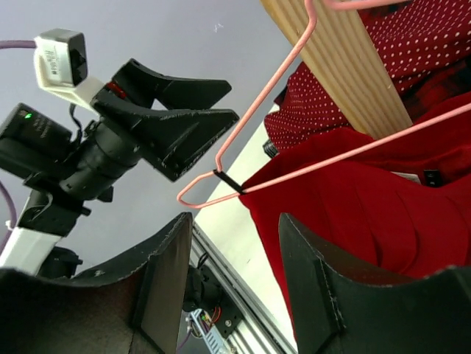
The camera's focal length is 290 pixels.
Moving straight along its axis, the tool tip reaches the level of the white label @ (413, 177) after 90 millimeters.
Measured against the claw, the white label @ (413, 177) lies right.
